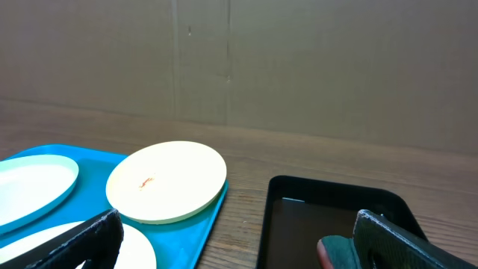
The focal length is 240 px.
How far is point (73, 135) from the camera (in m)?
0.58
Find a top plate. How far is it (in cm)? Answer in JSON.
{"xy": [165, 183], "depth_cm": 40.2}
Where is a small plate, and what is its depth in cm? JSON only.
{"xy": [39, 175], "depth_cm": 41.7}
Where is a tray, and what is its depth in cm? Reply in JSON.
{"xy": [178, 238], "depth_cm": 31.2}
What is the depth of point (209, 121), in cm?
67.5
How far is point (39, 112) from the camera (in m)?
0.71
